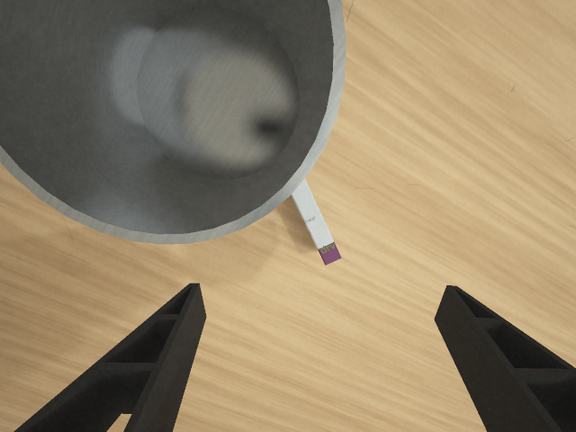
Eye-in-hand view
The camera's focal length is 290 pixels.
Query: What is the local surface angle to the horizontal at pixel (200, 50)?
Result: 0°.
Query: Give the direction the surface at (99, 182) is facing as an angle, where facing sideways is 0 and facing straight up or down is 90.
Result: 0°.
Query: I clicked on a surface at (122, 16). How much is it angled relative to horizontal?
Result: 90°.
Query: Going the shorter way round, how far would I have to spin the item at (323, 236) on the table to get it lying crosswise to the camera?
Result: 64°.
